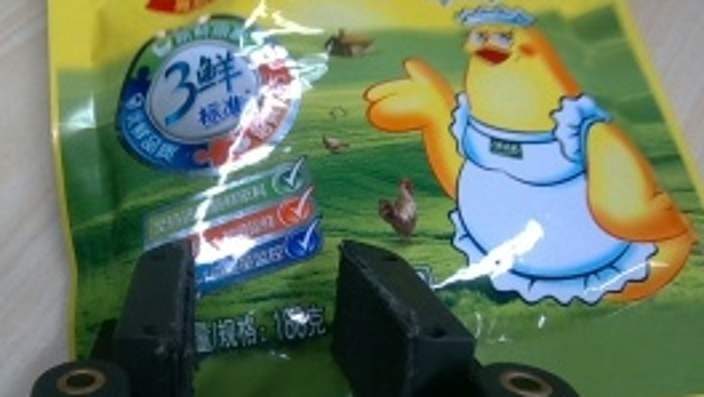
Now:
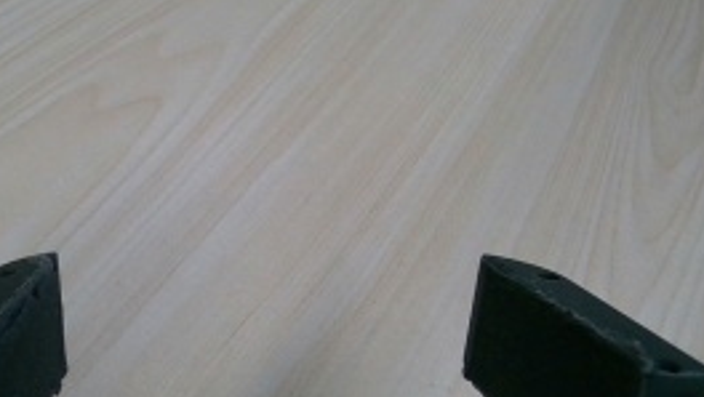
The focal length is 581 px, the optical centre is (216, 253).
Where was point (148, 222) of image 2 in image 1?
hidden
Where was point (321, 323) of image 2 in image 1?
hidden
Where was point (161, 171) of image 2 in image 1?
hidden
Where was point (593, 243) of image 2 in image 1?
out of view
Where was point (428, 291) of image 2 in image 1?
hidden
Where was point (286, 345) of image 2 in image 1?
hidden
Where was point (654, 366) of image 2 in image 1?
on the gripper
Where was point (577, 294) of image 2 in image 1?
on the gripper
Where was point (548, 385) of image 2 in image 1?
on the gripper
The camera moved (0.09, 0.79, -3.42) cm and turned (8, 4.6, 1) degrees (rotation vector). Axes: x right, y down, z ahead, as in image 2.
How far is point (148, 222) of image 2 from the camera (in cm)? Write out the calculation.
Same point in image 1: hidden, so can't triangulate
Depth ≈ 18.0 cm
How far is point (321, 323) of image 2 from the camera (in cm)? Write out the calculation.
Same point in image 1: hidden, so can't triangulate
Depth ≈ 16.7 cm
